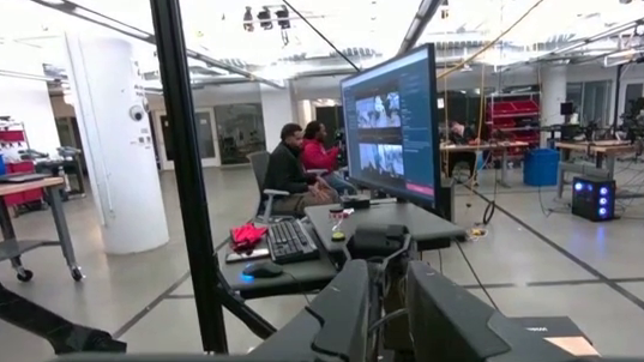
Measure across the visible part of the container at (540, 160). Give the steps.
True size ≈ 60.3 cm
Edge pixels: (539, 186), (542, 149)
Size in pixels = √((542 - 539)² + (186 - 149)²) = 37 px
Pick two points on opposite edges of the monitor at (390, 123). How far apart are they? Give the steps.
True size ≈ 41.6 cm
Edge pixels: (387, 61), (395, 195)
Size in pixels = √((395 - 387)² + (195 - 61)²) = 134 px
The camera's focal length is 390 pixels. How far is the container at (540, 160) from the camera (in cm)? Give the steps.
Depth = focal length · true size / size in pixels = 390 · 60.3 / 37 = 635.6 cm
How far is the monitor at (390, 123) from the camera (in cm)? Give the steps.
Depth = focal length · true size / size in pixels = 390 · 41.6 / 134 = 121.1 cm
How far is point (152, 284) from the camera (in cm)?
353.6
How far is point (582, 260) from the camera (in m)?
3.66
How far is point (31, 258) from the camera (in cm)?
438.6
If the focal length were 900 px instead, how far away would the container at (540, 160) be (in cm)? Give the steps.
Depth = focal length · true size / size in pixels = 900 · 60.3 / 37 = 1466.8 cm
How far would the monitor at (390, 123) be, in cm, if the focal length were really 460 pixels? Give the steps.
Depth = focal length · true size / size in pixels = 460 · 41.6 / 134 = 142.8 cm
